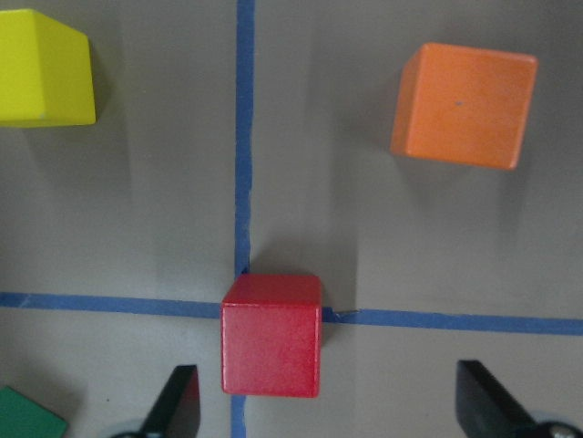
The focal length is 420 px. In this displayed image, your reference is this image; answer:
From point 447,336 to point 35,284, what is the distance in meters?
0.254

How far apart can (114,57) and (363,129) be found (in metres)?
0.145

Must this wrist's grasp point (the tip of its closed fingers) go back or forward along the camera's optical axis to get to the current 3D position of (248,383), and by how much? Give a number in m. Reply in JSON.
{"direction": "forward", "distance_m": 0.049}

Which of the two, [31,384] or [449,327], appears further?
[31,384]

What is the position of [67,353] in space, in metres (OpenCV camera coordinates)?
(-0.144, 0.086, 0.269)

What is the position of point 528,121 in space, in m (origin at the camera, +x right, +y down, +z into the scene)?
(0.127, -0.053, 0.229)

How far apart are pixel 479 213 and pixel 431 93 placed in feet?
0.285

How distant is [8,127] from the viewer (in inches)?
9.76

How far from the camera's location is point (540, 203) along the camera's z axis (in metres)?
0.235

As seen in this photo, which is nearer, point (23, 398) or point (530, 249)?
point (530, 249)

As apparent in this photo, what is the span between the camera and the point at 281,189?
0.798 ft

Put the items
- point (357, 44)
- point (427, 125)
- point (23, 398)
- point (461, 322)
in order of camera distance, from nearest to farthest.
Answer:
point (427, 125)
point (357, 44)
point (461, 322)
point (23, 398)

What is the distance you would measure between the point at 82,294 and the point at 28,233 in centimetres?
4.9

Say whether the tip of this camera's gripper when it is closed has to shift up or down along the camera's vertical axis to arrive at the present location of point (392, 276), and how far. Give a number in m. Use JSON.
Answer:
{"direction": "up", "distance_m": 0.024}

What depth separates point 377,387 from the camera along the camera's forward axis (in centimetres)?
25.8

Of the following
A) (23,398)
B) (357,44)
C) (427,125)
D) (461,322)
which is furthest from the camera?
(23,398)

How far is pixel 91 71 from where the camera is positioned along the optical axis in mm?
238

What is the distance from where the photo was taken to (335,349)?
257 millimetres

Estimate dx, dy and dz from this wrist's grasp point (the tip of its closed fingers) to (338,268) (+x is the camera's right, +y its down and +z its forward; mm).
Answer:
(15, -29, 89)

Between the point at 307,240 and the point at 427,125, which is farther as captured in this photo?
the point at 307,240

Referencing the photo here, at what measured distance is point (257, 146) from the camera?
0.788ft

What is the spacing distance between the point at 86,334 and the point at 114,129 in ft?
0.424

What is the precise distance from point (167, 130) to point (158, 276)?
0.087 meters

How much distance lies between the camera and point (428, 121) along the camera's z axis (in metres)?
0.185

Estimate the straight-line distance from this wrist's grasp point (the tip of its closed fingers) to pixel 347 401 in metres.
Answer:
0.117

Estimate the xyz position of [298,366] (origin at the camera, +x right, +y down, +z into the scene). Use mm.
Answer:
(2, 72, 206)

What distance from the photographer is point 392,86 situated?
0.230 metres
